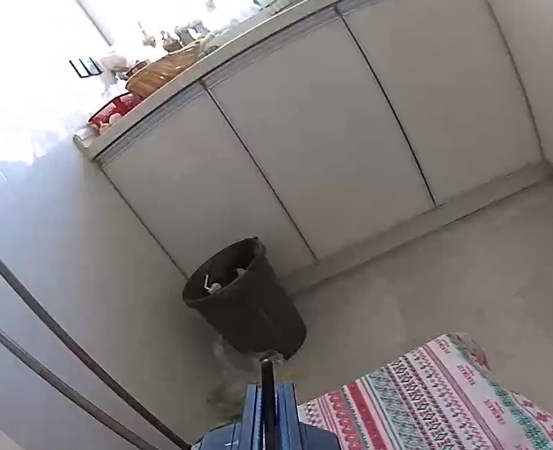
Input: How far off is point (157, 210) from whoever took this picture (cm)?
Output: approximately 119.9 centimeters
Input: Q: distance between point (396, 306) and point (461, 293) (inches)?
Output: approximately 7.2 inches
